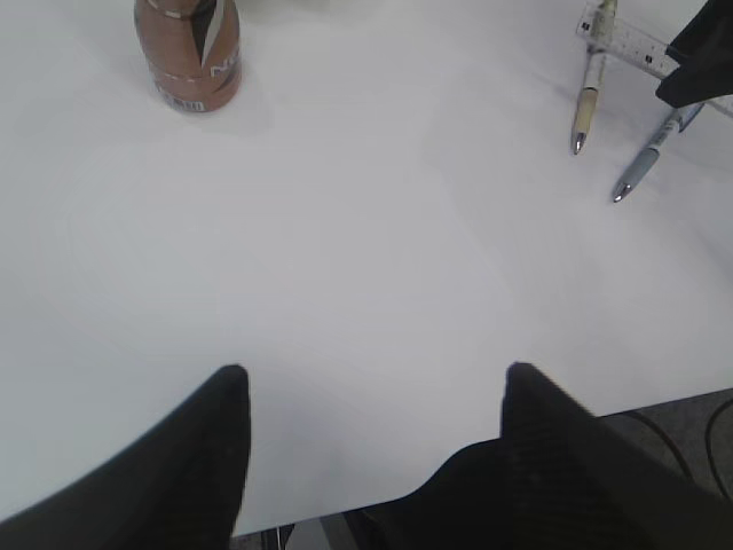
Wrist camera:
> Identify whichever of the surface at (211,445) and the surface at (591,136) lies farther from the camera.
surface at (591,136)
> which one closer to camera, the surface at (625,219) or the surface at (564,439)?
surface at (564,439)
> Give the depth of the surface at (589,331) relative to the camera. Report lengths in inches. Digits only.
17.2
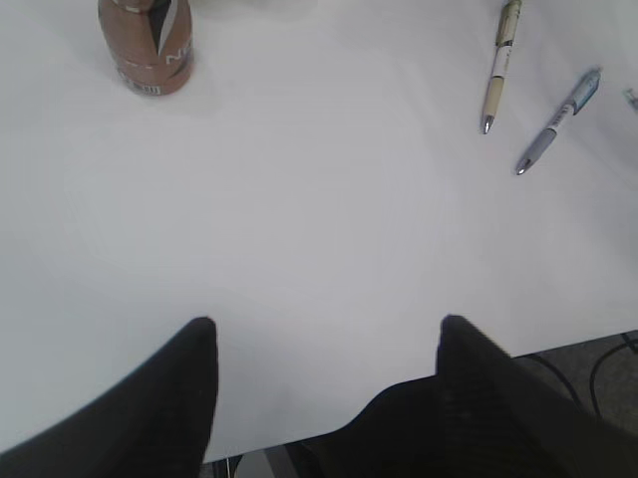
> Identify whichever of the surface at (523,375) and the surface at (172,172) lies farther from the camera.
surface at (172,172)
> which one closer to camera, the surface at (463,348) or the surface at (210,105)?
surface at (463,348)
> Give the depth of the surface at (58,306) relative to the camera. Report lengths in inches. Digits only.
13.3
